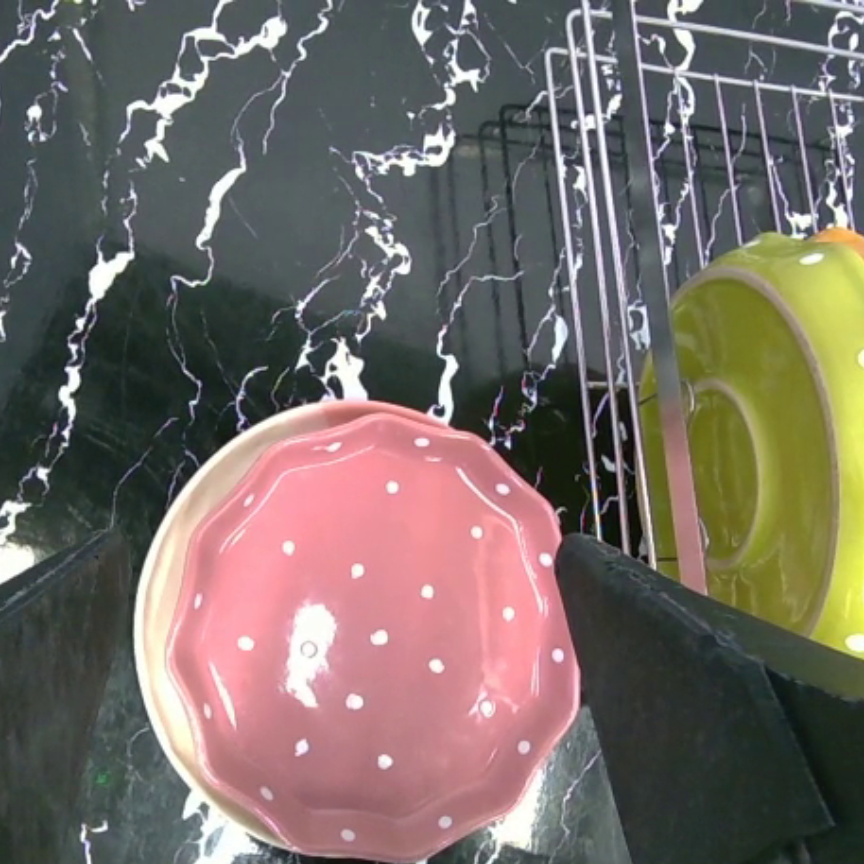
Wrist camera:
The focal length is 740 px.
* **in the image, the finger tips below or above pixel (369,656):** above
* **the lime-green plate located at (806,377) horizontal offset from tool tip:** right: 15 centimeters
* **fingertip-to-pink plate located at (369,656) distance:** 20 centimeters
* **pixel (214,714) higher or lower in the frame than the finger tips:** lower
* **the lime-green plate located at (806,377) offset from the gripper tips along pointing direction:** 10 centimeters
